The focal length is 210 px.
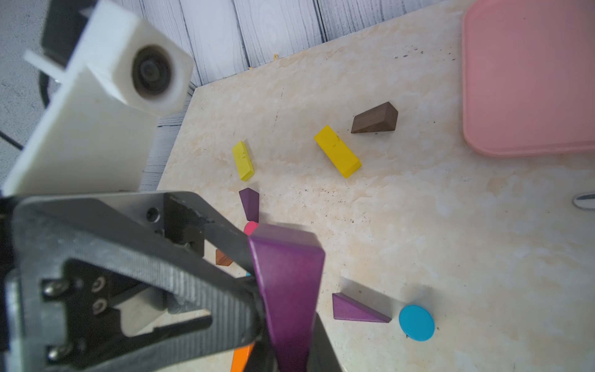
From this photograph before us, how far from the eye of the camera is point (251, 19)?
0.454m

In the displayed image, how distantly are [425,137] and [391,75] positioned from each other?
0.118m

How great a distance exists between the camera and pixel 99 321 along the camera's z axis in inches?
2.82

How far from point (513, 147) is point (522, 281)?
0.415ft

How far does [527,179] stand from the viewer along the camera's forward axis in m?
0.207

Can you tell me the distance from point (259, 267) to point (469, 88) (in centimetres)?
33.5

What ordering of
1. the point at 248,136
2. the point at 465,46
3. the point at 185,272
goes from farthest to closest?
the point at 248,136, the point at 465,46, the point at 185,272

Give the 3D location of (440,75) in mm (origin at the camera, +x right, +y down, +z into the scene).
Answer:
(200, -155, 282)

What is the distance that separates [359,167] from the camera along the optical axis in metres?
0.304

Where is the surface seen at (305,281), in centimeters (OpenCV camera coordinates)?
(0.4, 2.3, 6.2)

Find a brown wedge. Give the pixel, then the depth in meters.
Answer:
[375, 118], 0.294 meters

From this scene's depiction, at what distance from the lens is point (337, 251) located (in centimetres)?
28.5

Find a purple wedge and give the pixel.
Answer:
(249, 199)

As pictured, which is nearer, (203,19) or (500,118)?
(500,118)

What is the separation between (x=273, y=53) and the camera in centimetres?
50.7

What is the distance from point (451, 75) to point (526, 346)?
28.6cm

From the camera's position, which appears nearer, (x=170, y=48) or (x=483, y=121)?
(x=170, y=48)

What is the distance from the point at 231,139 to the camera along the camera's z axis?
1.613 ft

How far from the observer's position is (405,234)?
24.9cm
